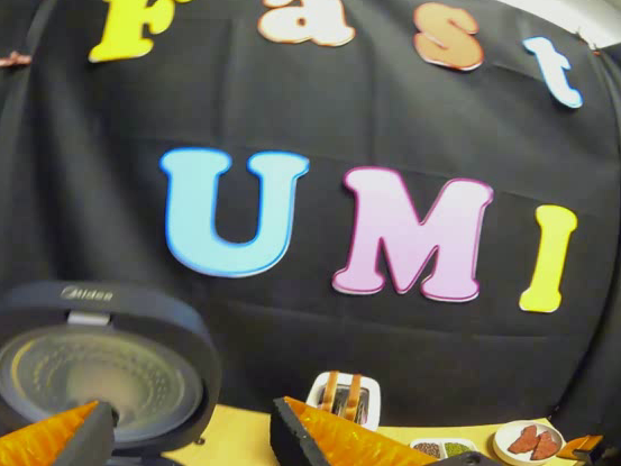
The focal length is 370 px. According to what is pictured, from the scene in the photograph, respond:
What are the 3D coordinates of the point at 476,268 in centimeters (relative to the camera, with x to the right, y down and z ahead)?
(39.7, 8.7, 77.5)

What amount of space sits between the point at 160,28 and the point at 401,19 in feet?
2.218

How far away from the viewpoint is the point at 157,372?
0.919ft

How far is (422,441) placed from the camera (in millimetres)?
631

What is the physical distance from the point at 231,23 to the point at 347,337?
3.116 ft

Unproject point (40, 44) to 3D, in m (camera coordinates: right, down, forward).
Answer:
(-0.789, -0.726, 0.760)

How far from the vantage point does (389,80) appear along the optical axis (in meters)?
0.807

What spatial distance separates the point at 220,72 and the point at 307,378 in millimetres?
865

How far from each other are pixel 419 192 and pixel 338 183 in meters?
0.188

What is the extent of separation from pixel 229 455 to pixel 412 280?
1.793 ft

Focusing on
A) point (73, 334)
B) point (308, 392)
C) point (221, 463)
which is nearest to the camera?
point (73, 334)

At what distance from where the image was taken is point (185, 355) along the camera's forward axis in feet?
0.866

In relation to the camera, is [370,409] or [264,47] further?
[264,47]

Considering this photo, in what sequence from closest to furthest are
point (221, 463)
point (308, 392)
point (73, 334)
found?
point (73, 334)
point (221, 463)
point (308, 392)

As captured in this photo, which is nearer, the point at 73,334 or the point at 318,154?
the point at 73,334

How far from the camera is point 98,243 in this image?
0.751m

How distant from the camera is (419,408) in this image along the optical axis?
2.449ft

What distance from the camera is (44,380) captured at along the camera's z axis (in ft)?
0.797

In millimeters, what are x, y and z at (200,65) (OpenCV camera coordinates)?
(-253, -502, 816)

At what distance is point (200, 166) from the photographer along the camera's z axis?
31.47 inches

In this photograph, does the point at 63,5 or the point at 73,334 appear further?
the point at 63,5

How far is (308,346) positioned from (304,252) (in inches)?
9.26

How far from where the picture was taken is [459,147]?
0.789 metres
